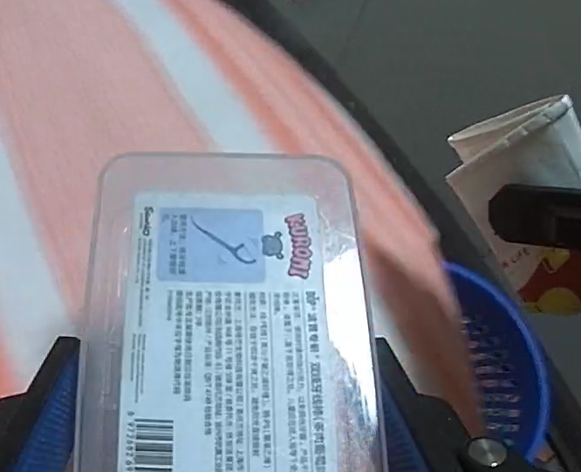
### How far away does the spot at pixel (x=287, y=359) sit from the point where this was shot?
Approx. 9.4 cm

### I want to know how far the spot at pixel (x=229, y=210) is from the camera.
Approx. 10.7 cm

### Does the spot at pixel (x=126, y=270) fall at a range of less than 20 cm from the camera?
Yes

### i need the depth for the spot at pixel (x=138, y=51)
Approx. 24.8 cm

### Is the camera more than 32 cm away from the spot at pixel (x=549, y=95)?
Yes

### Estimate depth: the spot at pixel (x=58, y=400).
Approx. 8.7 cm

